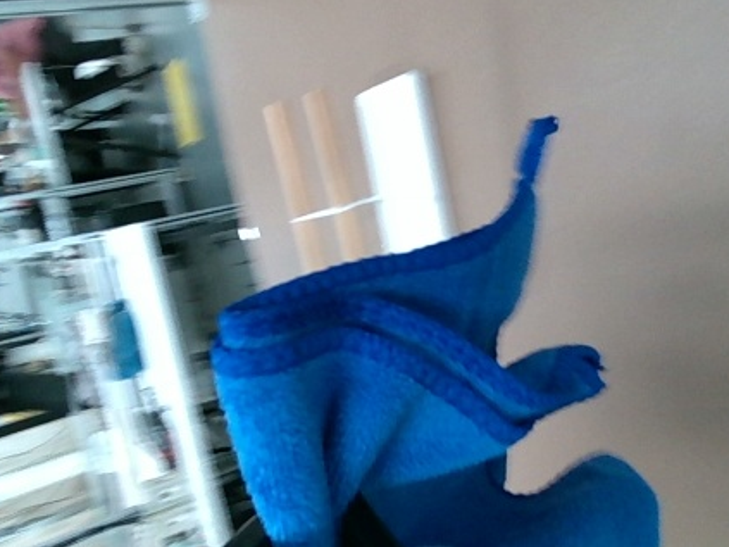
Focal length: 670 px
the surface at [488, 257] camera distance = 14.3cm
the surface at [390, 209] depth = 78.7cm
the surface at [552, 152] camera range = 55.9cm
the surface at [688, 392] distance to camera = 50.0cm
